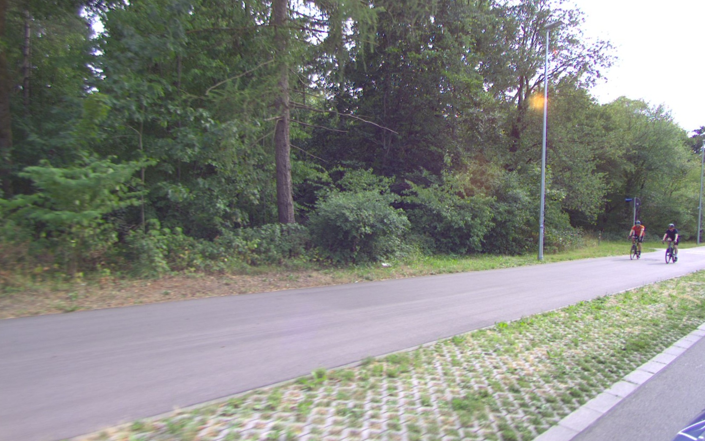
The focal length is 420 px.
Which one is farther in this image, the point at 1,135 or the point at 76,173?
the point at 1,135

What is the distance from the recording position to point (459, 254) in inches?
571

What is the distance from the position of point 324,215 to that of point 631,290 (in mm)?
7540

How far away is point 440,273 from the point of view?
437 inches

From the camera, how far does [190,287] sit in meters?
7.64

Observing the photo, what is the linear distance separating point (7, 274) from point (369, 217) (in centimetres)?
735

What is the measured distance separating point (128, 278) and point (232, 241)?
2.28 metres

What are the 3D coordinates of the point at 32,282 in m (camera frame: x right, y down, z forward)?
(-5.15, 0.96, 6.76)

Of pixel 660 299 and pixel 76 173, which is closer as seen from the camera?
pixel 76 173

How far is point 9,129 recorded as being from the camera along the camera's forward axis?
12.7m

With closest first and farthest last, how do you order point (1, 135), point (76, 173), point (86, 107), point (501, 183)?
1. point (76, 173)
2. point (86, 107)
3. point (1, 135)
4. point (501, 183)

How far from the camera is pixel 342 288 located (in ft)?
27.4

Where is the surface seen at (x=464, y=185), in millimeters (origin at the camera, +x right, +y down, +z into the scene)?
(4446, -1327, 16590)

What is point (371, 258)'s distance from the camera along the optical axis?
11.7 m

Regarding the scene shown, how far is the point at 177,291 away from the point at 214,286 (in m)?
0.69

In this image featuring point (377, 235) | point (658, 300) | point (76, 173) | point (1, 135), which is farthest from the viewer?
point (1, 135)

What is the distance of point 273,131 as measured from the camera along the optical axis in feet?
39.1

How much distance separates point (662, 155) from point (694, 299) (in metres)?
34.4

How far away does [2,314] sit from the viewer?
5.58 metres

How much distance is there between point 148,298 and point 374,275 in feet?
16.5

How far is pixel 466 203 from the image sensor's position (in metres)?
15.3

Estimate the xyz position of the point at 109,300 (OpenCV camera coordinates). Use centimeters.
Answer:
(-381, 120, 659)

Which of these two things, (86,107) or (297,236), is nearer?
(86,107)
